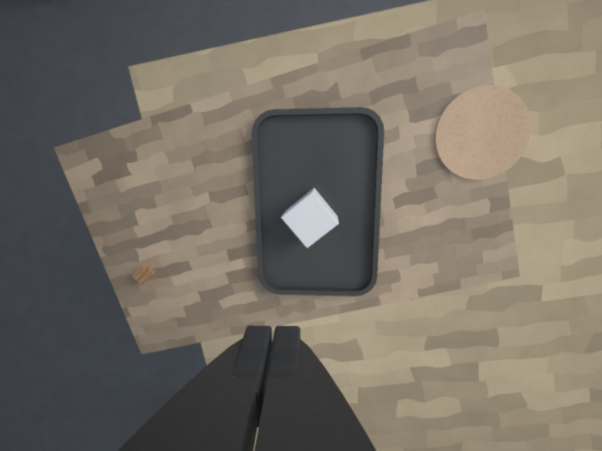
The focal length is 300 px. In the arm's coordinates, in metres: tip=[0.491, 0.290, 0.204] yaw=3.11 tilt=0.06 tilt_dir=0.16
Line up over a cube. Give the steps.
Cube: at (310, 218)
Where the gripper would land: (308, 217)
Error right in the image ~ 0.002 m
Error up in the image ~ -0.001 m
Image right, in the arm's axes = (cos(yaw), sin(yaw)) = (cos(3.11), sin(3.11)) = (-1.000, 0.032)
Image up, in the arm's axes = (-sin(yaw), cos(yaw)) = (-0.032, -1.000)
Move = error right * image right + error up * image up = 0.002 * (-1.000, 0.032) + (-0.001) * (-0.032, -1.000) = (-0.002, 0.001) m
New position = tip + move = (0.491, 0.290) + (-0.002, 0.001) = (0.489, 0.291) m
Distance to move = sqrt((-0.002)**2 + 0.001**2) = 0.002 m
Lined up before moving (within 0.02 m)? 0.002 < 0.02, so yes
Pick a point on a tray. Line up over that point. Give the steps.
Tray: at (340, 179)
Where the gripper would land: (308, 217)
Error right in the image ~ 0.037 m
Error up in the image ~ 0.039 m
Image right, in the arm's axes = (cos(yaw), sin(yaw)) = (cos(3.11), sin(3.11)) = (-1.000, 0.032)
Image up, in the arm's axes = (-sin(yaw), cos(yaw)) = (-0.032, -1.000)
Move = error right * image right + error up * image up = 0.037 * (-1.000, 0.032) + 0.039 * (-0.032, -1.000) = (-0.038, -0.038) m
New position = tip + move = (0.491, 0.290) + (-0.038, -0.038) = (0.453, 0.252) m
Distance to move = sqrt((-0.038)**2 + (-0.038)**2) = 0.054 m
Lined up before moving (within 0.02 m)? 0.054 >= 0.02, so no
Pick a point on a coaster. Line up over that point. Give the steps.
Coaster: at (482, 132)
Where the gripper would land: (308, 217)
Error right in the image ~ 0.195 m
Error up in the image ~ 0.091 m
Image right, in the arm's axes = (cos(yaw), sin(yaw)) = (cos(3.11), sin(3.11)) = (-1.000, 0.032)
Image up, in the arm's axes = (-sin(yaw), cos(yaw)) = (-0.032, -1.000)
Move = error right * image right + error up * image up = 0.195 * (-1.000, 0.032) + 0.091 * (-0.032, -1.000) = (-0.198, -0.085) m
New position = tip + move = (0.491, 0.290) + (-0.198, -0.085) = (0.293, 0.205) m
Distance to move = sqrt((-0.198)**2 + (-0.085)**2) = 0.215 m
Lined up before moving (within 0.02 m)? 0.215 >= 0.02, so no
